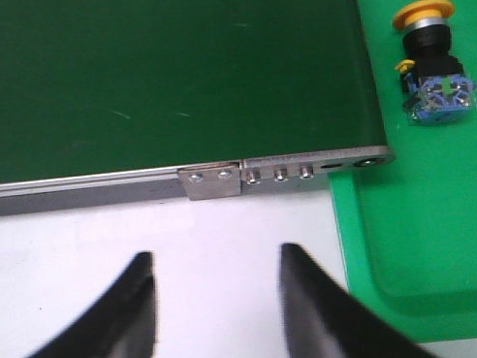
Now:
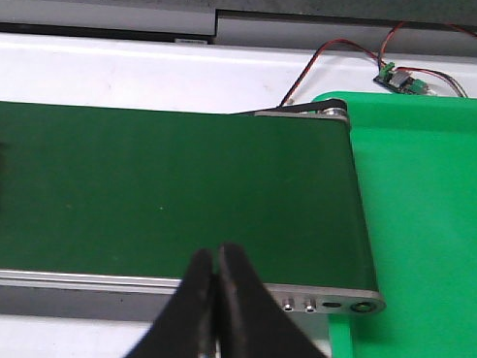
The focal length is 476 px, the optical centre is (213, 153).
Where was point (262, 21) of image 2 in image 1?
out of view
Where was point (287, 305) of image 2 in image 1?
[279, 176]
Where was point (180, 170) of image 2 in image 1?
[127, 25]
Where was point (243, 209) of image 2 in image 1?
[214, 65]
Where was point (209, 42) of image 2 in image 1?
out of view
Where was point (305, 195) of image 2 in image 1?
[291, 33]
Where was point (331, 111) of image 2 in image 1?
out of view
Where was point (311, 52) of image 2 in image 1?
out of view
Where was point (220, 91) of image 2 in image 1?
out of view
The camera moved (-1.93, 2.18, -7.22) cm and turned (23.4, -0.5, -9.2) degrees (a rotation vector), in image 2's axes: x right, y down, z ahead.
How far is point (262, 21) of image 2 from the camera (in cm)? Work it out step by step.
Same point in image 1: out of view, so can't triangulate
Estimated depth: about 54.5 cm
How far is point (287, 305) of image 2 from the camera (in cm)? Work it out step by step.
Same point in image 1: (279, 176)
Lens distortion: small
Without the rotation = (279, 176) rotated by (-23.4, 0.5, 9.2) degrees = (269, 399)
Disparity in y = 399 - 305 = 94 px
Pixels from centre = 399 - 153 = 246 px
Depth = (focal length * move down - pixels from centre * move ahead) / disparity = (476 * 2.18 - 246 * (-7.22)) / 94 = (1037.68 - (-1776.12)) / 94 = 2813.8 / 94 = 29.9 cm
